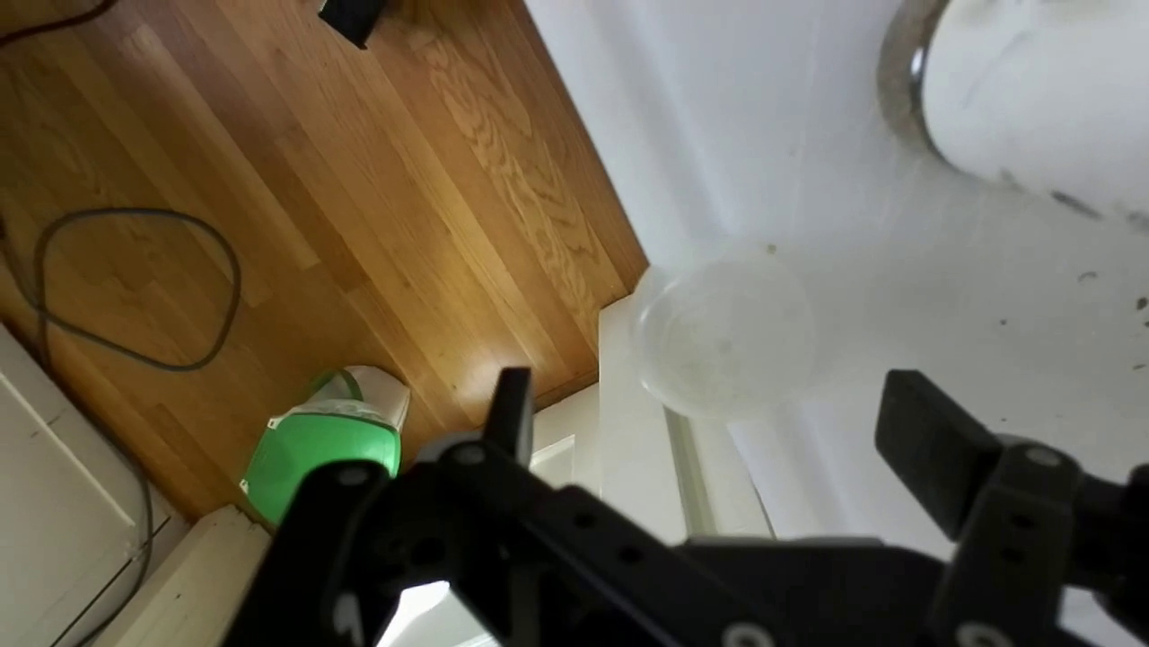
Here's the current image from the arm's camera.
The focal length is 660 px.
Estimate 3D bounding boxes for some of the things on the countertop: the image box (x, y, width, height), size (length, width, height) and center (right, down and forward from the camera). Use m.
- clear plastic lid: [633, 242, 182, 179]; [0.047, 0.043, 0.020]; [0.039, 0.004, 0.168] m

